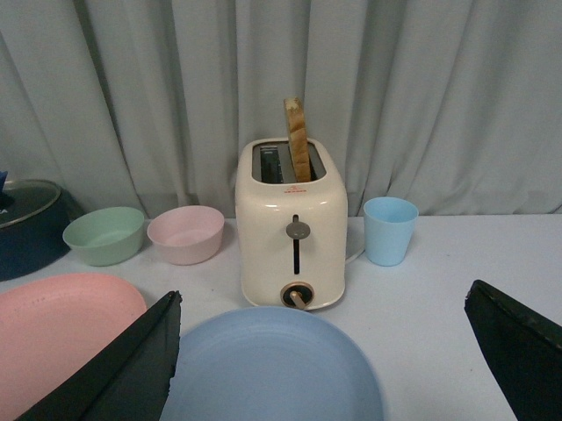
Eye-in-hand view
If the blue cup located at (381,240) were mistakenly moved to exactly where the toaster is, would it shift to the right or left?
left

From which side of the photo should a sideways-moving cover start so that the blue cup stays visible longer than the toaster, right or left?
left

